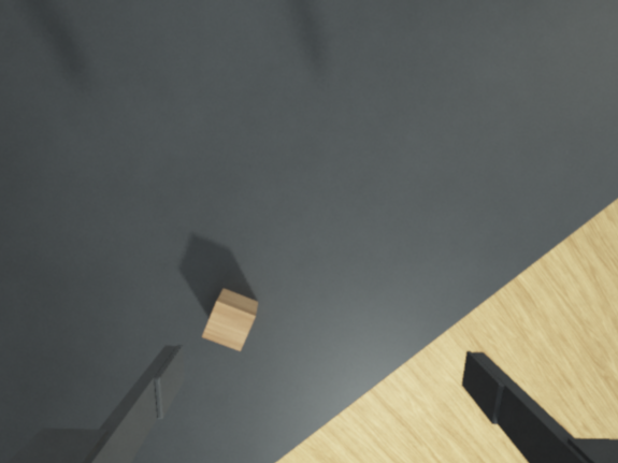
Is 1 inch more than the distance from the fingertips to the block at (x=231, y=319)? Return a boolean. false
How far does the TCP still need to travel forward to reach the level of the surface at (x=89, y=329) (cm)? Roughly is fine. 6 centimetres
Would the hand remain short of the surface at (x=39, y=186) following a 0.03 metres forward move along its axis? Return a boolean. true
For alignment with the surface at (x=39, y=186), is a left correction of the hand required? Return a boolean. true
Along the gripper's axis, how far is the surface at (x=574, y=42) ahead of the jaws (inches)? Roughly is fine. 3 inches
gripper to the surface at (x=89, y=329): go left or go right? left
